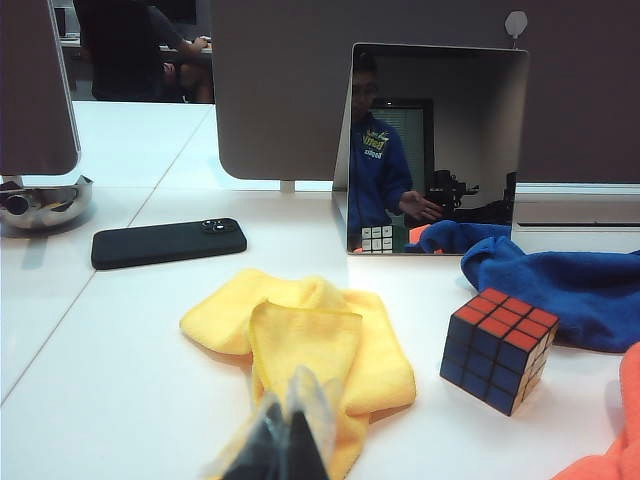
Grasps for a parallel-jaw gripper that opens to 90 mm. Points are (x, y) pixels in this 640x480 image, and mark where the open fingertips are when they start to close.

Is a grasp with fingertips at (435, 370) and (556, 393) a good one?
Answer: No

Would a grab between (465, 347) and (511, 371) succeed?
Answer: No

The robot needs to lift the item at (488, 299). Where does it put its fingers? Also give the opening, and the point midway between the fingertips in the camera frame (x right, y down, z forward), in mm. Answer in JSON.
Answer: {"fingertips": [[437, 333], [561, 373]], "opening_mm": 89, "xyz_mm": [124, 82, 337]}

